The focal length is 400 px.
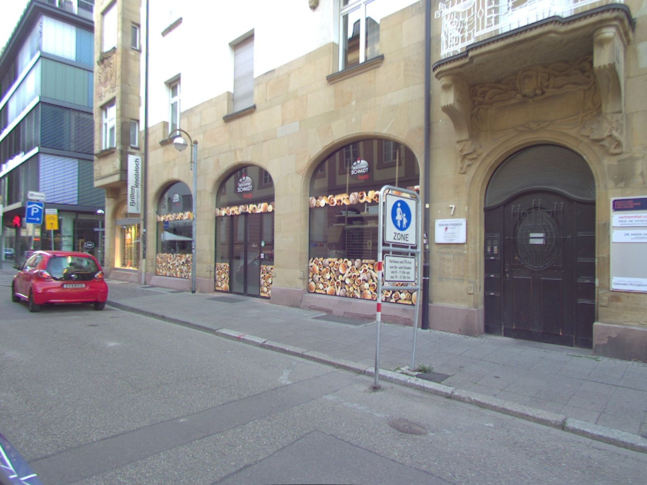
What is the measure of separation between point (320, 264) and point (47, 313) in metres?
6.34

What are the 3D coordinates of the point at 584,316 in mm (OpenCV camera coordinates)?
(3701, 1023, 5798)

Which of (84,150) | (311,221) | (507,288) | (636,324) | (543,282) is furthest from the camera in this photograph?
(84,150)

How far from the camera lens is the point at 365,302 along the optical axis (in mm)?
8251

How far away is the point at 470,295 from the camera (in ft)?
21.9

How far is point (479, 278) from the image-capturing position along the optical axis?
261 inches

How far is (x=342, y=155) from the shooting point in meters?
10.2

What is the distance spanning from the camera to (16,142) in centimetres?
3213

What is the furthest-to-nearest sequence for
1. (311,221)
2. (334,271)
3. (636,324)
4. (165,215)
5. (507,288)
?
1. (165,215)
2. (311,221)
3. (334,271)
4. (507,288)
5. (636,324)

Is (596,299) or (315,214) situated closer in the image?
(596,299)

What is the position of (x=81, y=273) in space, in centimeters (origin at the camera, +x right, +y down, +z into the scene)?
(-613, 75, 1009)

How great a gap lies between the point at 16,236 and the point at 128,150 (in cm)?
2390

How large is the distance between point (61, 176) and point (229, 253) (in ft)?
72.1

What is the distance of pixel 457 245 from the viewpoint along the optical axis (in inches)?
269

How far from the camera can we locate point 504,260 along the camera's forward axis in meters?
6.60

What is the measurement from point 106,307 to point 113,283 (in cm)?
616

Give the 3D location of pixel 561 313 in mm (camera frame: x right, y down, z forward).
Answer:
(3529, 1022, 6077)

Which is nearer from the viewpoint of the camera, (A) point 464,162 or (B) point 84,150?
(A) point 464,162

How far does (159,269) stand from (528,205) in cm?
1265

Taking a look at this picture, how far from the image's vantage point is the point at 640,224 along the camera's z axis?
5.17 meters

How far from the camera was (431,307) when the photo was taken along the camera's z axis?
23.2 ft

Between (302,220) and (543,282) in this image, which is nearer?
(543,282)

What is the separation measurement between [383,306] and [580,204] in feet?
12.0
